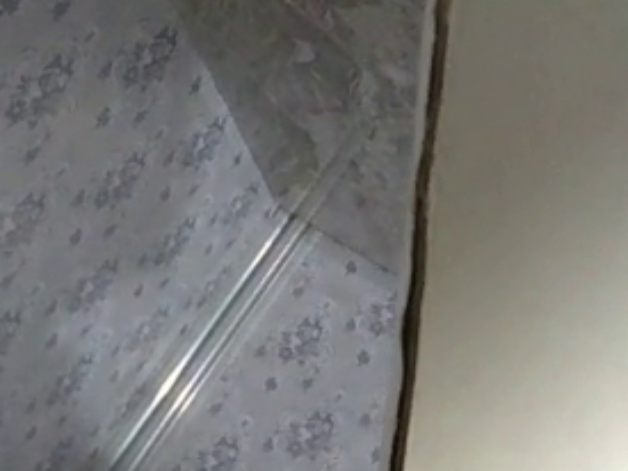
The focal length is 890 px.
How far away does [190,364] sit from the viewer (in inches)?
31.79

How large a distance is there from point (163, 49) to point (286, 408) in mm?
365

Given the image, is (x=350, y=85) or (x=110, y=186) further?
(x=110, y=186)

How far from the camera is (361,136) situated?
0.543 meters

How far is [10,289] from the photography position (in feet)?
1.833

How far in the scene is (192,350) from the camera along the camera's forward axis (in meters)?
0.808

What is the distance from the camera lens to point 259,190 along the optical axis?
0.786 metres

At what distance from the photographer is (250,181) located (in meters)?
0.762

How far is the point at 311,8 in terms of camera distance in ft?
1.429

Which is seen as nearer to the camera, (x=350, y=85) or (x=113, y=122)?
(x=350, y=85)

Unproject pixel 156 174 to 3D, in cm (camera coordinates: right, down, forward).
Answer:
(-10.9, -4.2, 63.1)

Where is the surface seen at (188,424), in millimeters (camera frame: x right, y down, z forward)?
(-112, 169, 807)

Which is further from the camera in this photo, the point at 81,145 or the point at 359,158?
the point at 359,158

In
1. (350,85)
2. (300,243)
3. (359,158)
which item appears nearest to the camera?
(350,85)

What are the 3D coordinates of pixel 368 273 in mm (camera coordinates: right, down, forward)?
(52, 35, 836)

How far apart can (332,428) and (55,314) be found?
282mm

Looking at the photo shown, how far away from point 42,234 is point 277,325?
31.5 cm

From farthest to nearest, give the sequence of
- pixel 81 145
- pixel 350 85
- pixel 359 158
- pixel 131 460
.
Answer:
pixel 131 460 → pixel 359 158 → pixel 81 145 → pixel 350 85

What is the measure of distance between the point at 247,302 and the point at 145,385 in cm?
11.8

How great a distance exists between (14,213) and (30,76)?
0.088m

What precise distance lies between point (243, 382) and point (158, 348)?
0.088 meters

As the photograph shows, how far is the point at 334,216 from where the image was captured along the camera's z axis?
2.451 ft

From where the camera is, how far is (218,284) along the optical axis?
2.656 ft
